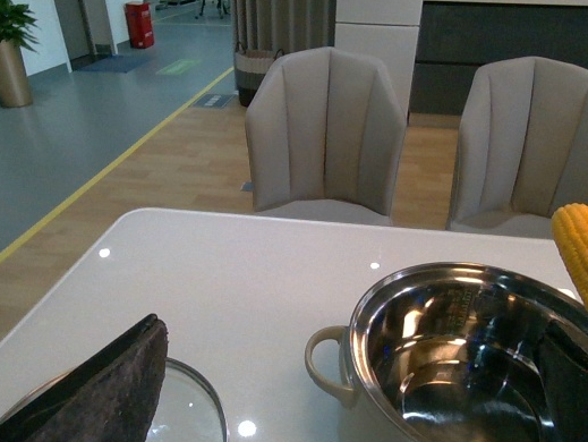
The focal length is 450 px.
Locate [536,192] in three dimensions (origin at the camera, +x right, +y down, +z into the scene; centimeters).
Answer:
(75.7, -9.0, 138.6)

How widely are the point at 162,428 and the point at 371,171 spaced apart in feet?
3.671

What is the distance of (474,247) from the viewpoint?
2.544ft

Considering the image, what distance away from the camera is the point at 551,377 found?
0.091 m

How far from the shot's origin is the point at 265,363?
54.7 centimetres

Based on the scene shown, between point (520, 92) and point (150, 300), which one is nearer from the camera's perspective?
point (150, 300)

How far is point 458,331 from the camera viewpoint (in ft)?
1.511

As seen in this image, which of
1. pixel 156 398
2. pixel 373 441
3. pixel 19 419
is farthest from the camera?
pixel 373 441

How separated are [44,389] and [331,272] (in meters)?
0.413

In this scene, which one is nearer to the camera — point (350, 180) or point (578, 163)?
point (578, 163)

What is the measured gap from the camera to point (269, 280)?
0.699 meters

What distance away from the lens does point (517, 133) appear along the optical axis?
1.325 metres

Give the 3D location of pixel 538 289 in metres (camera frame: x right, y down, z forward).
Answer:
(0.241, 0.067, 0.434)

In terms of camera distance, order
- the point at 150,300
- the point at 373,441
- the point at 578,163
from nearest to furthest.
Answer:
the point at 373,441 < the point at 150,300 < the point at 578,163

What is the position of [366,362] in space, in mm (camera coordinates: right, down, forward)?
(59, 115, 364)

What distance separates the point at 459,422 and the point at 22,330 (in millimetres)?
554

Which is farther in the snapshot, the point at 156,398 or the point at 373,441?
the point at 373,441

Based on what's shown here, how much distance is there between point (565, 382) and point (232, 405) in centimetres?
45.7

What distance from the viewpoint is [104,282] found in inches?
27.38

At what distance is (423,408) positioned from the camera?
442 mm

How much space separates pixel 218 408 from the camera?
1.577 ft

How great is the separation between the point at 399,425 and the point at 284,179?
4.100ft

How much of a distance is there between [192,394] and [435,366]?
268 mm
